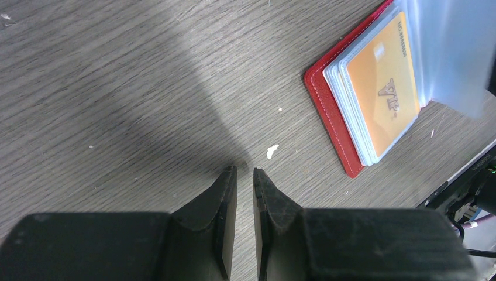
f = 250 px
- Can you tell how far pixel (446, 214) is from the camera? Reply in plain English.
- The camera is separated from pixel (446, 214) by 318 mm.
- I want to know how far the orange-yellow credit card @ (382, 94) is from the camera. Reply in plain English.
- The camera depth at the orange-yellow credit card @ (382, 94) is 167 mm.
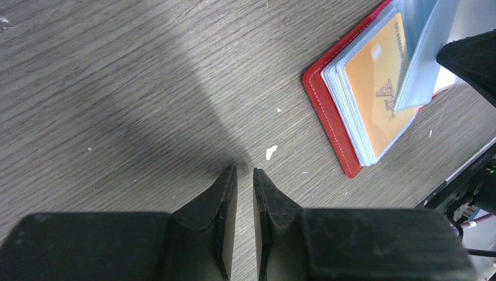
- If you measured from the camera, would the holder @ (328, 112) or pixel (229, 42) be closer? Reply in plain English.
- The holder @ (328, 112) and pixel (229, 42) differ in depth, and the closer of them is pixel (229, 42).
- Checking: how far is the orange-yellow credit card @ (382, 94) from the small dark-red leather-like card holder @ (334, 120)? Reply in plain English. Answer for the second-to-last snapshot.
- The real-world distance between the orange-yellow credit card @ (382, 94) and the small dark-red leather-like card holder @ (334, 120) is approximately 38 mm.
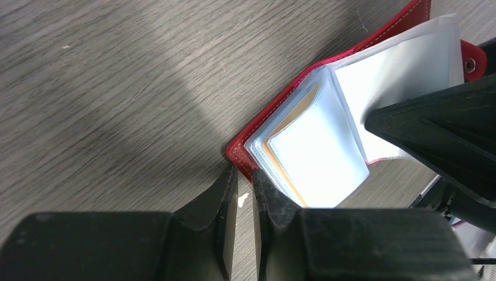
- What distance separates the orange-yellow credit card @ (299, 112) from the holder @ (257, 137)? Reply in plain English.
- Between the orange-yellow credit card @ (299, 112) and the holder @ (257, 137), the distance is 29 mm.
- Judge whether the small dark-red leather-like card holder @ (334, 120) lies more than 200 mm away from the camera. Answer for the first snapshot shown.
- no
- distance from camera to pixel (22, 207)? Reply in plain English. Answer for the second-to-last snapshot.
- Measured from the camera, pixel (22, 207) is 108 mm away.
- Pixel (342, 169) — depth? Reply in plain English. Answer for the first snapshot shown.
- Pixel (342, 169) appears at a camera distance of 200 mm.
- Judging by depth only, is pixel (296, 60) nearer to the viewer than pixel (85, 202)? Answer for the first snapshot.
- no
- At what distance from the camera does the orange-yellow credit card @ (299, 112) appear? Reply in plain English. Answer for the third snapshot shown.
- The orange-yellow credit card @ (299, 112) has a depth from the camera of 148 mm.
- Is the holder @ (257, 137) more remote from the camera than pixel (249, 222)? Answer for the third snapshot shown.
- no
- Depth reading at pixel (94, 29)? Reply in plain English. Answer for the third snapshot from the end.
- From where the picture was taken, pixel (94, 29) is about 96 mm away.
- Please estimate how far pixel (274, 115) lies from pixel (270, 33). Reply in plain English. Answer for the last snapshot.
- From pixel (274, 115) to pixel (270, 33) it is 45 mm.
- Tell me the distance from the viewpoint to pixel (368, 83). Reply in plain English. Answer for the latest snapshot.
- The camera's distance to pixel (368, 83) comes out to 162 mm.
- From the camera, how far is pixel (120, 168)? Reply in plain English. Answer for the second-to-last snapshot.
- The distance between the lens and pixel (120, 168) is 121 mm.
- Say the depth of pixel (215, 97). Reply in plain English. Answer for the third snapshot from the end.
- The distance between the lens and pixel (215, 97) is 129 mm.
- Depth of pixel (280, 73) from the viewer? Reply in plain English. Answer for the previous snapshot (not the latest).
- The range from the camera to pixel (280, 73) is 142 mm.
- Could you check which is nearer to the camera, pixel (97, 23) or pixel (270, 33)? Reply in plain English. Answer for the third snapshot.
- Looking at pixel (97, 23) and pixel (270, 33), the camera sits closer to pixel (97, 23).
